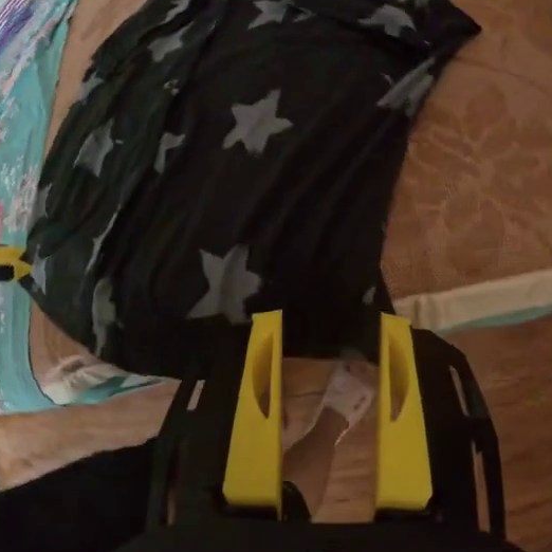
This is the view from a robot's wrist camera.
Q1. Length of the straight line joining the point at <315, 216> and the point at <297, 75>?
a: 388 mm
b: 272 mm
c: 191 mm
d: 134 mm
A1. c

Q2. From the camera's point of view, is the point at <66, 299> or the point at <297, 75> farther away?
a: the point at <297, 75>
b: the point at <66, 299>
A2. b

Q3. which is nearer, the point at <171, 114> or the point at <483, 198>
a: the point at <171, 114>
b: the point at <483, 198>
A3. b

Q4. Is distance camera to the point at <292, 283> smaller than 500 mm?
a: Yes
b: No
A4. a

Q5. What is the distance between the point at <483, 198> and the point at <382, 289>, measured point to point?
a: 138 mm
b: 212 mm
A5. a

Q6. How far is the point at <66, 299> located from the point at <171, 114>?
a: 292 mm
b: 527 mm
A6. a

